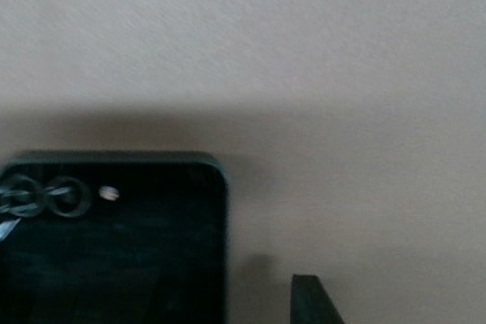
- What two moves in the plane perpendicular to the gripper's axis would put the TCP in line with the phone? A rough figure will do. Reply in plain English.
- I'd say 1 cm left and 2 cm up.
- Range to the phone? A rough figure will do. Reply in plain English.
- The depth is 15 cm.
